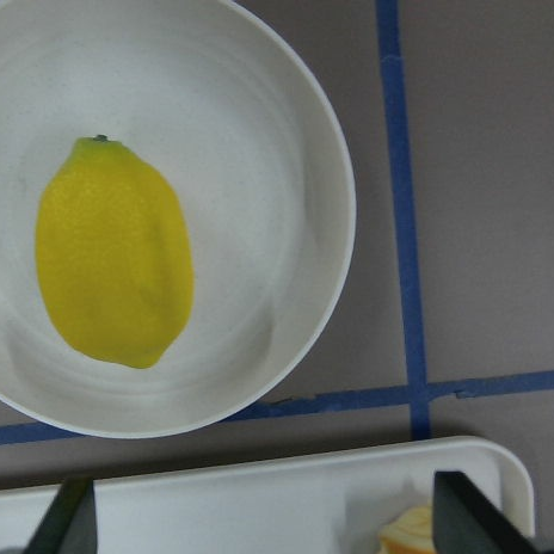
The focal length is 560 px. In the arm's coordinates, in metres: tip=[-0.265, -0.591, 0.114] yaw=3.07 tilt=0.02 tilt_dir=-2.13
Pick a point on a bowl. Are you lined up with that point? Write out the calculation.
Bowl: pixel (191, 82)
Going straight down, the gripper lands at: (245, 398)
Gap right in the image ≈ -0.019 m
Gap up in the image ≈ 0.140 m
Image right, in the arm's axes = (cos(yaw), sin(yaw)) = (cos(3.07), sin(3.07)) = (-0.997, 0.072)
Image up, in the arm's axes = (-sin(yaw), cos(yaw)) = (-0.072, -0.997)
Move = gap right × image right + gap up × image up = -0.019 × (-0.997, 0.072) + 0.140 × (-0.072, -0.997) = (0.009, -0.141) m
Target = tip + move = (-0.265, -0.591) + (0.009, -0.141) = (-0.256, -0.732) m
Length of the move = √(0.009² + (-0.141)²) = 0.141 m
Lined up (within 0.02 m)? 0.141 ≥ 0.02, so no
